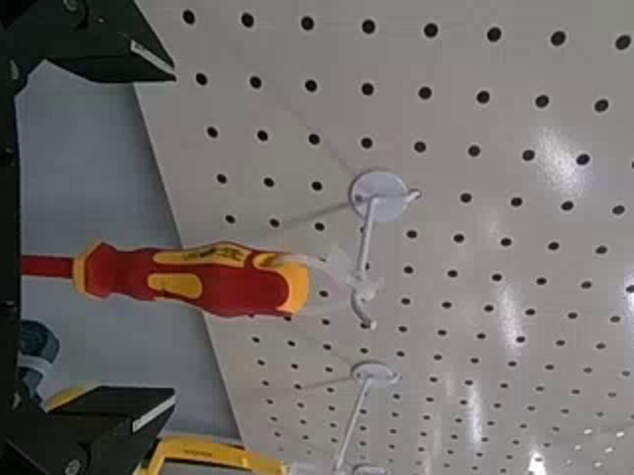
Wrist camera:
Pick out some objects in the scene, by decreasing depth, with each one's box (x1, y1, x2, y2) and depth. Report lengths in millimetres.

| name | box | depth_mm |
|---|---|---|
| white pegboard hook | [331, 362, 400, 475] | 352 |
| white pegboard hook | [349, 170, 422, 329] | 249 |

